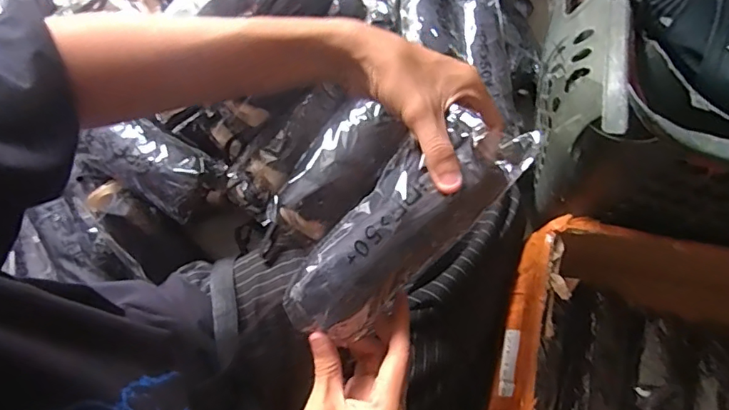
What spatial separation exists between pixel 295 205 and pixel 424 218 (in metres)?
0.182

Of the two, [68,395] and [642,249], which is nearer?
[68,395]

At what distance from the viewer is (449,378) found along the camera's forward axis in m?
0.477

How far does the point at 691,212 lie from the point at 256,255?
394mm

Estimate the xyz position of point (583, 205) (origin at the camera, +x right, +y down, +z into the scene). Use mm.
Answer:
(206, 0, 483)

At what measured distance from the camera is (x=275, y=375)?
0.482 metres

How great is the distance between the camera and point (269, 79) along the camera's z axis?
348 millimetres

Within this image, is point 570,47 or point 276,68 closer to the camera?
point 276,68

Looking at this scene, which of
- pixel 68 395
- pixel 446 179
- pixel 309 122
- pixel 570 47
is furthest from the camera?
pixel 309 122

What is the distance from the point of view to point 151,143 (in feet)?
1.715

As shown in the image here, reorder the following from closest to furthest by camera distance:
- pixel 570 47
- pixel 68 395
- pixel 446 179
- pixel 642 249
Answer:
pixel 68 395
pixel 446 179
pixel 570 47
pixel 642 249

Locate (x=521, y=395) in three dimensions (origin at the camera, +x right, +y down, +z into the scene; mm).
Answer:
(130, 158, 426)

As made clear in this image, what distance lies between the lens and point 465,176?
33.0cm

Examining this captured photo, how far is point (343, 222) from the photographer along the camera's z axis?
370 mm

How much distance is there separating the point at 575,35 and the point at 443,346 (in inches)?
11.53

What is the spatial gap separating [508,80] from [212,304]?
1.287 feet

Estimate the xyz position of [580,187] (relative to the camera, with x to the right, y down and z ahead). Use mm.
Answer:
(196, -16, 465)

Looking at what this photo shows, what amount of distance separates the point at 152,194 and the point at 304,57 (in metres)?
0.261

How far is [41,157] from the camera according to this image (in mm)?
278

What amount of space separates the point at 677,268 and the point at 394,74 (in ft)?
1.591

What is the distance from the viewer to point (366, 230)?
1.131 feet

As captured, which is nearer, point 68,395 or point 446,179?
point 68,395

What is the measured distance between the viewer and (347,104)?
51.3 centimetres
